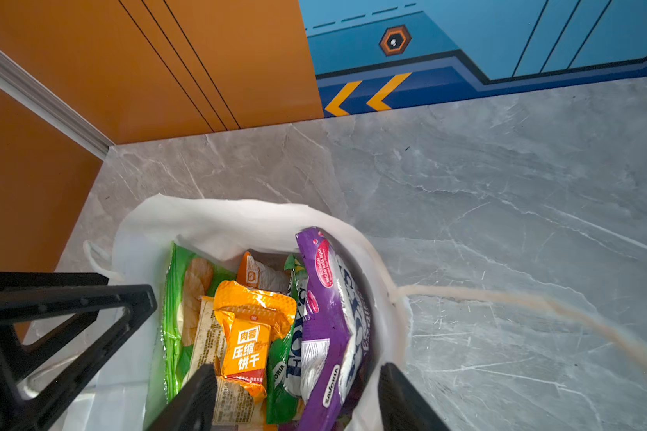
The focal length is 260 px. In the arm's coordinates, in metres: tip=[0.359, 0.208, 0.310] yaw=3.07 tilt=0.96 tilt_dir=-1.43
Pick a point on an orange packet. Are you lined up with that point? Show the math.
Orange packet: at (249, 324)
Spot straight below the gripper: (335, 370)
Error right in the image ≈ -0.065 m
Error up in the image ≈ 0.030 m
Image right, in the arm's axes = (cos(yaw), sin(yaw)) = (cos(3.07), sin(3.07)) = (-0.997, 0.072)
Image up, in the arm's axes = (-sin(yaw), cos(yaw)) = (-0.072, -0.997)
Move = error right · image right + error up · image up = -0.065 · (-0.997, 0.072) + 0.030 · (-0.072, -0.997) = (0.063, -0.035) m
Target = tip + move = (0.359, 0.208) + (0.063, -0.035) = (0.422, 0.173) m
Length of the move = √(0.063² + (-0.035)²) = 0.072 m
Lined up (within 0.02 m)? 0.072 ≥ 0.02, so no
